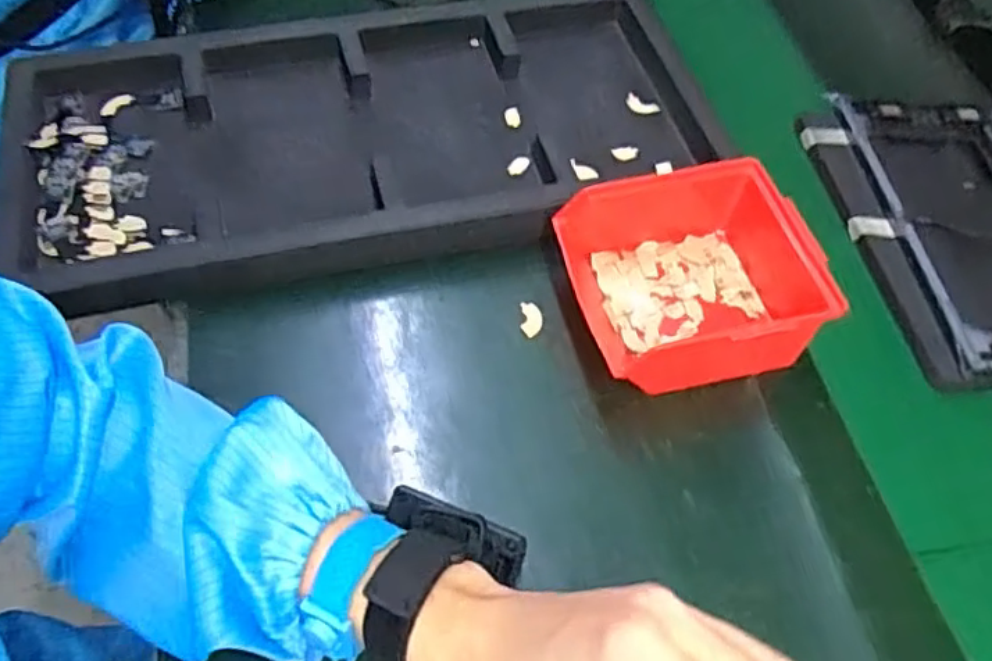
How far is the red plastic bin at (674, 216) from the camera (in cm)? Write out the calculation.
Endpoints: (574, 299), (821, 245)
Real size ≈ 15.6 cm
Size in the image = √((821 − 574)² + (299 − 245)²) = 253 px
Focal length ≈ 790 px
Distance from the camera = focal length × real size / size in the image = 790 × 15.6 / 253 = 48.7 cm
